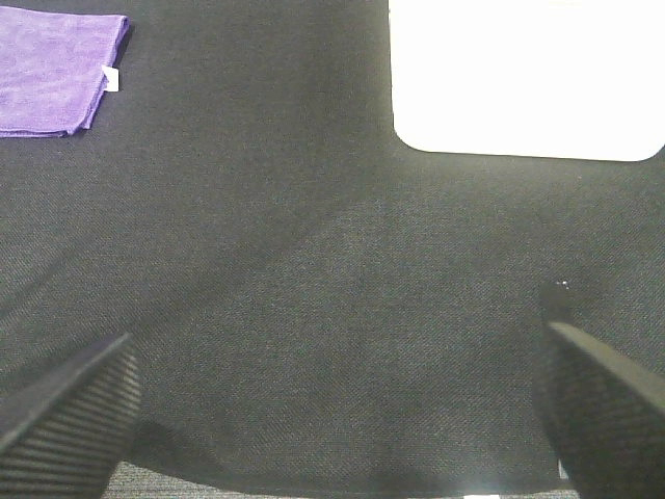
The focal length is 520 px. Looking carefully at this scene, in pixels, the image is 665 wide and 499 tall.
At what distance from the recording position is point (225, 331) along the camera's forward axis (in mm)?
358

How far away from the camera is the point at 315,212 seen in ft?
1.355

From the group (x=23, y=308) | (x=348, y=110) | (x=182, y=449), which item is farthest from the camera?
(x=348, y=110)

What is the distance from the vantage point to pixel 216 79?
19.89 inches

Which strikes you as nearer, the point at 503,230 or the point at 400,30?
the point at 400,30

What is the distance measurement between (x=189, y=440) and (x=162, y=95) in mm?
319

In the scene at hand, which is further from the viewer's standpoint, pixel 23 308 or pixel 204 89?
pixel 204 89

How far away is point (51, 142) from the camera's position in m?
0.464

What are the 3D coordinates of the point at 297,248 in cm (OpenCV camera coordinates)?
(-2.7, 1.3, 39.4)

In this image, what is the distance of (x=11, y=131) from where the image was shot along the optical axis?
0.471 m

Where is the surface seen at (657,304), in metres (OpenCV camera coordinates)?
(0.223, 0.050, 0.361)

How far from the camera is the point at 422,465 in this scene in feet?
1.011

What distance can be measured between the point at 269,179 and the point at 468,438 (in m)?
0.245

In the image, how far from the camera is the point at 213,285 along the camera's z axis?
1.243ft

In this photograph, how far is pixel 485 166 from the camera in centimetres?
43.4

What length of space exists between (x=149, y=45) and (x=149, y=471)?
1.349 ft

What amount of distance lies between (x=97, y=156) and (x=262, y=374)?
9.86 inches

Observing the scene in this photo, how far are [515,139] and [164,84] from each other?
0.327 m

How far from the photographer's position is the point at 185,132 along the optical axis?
0.467m

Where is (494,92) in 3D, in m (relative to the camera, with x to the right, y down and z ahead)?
(0.116, -0.101, 0.377)

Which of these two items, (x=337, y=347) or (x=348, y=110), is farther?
(x=348, y=110)

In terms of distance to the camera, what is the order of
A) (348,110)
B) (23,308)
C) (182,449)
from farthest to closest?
(348,110)
(23,308)
(182,449)

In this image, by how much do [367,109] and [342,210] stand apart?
116mm
